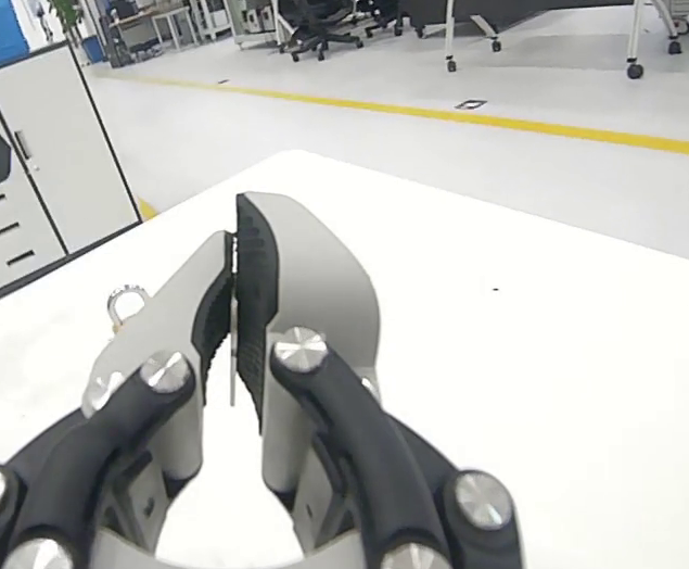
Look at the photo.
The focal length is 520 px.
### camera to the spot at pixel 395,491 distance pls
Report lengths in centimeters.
7.3 cm

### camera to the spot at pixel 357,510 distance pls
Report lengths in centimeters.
7.3 cm

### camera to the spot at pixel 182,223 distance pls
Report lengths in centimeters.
60.8 cm

